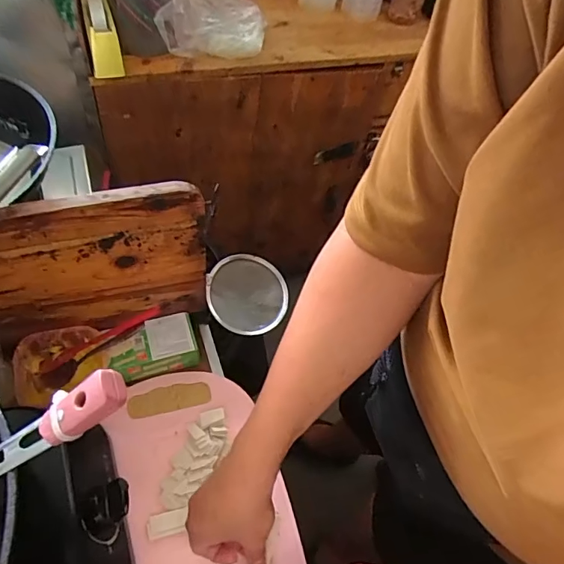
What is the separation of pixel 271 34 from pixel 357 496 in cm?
110.5

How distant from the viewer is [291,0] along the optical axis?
43.72 inches

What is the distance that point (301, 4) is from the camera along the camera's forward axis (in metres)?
1.09

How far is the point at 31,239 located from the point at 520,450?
1.361ft

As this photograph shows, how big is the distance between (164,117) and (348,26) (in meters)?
0.48

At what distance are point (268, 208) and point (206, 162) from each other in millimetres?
236

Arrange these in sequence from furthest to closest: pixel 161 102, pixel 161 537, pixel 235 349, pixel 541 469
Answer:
pixel 161 102
pixel 235 349
pixel 161 537
pixel 541 469

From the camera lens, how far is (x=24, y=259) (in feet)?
1.38

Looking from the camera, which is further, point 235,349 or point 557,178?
point 235,349

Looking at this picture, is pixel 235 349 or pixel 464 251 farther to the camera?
pixel 235 349

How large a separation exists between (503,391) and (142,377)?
436 millimetres

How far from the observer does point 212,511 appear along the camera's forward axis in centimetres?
39.1

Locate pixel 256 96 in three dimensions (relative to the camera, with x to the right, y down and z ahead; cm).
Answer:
(-5.6, -38.4, 94.7)

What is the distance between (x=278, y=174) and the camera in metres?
1.15

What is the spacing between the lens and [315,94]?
39.13 inches

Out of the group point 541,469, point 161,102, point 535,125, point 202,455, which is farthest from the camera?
point 161,102

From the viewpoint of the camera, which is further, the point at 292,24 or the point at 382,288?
the point at 292,24

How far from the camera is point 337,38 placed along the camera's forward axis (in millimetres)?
1027

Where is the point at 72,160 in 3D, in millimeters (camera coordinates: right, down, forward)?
(-335, -193, 698)

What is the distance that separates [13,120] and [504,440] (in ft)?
2.31

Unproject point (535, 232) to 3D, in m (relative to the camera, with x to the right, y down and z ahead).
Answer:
(0.118, -0.023, 0.224)

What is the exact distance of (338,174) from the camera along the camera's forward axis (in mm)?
1197

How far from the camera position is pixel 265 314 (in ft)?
2.00
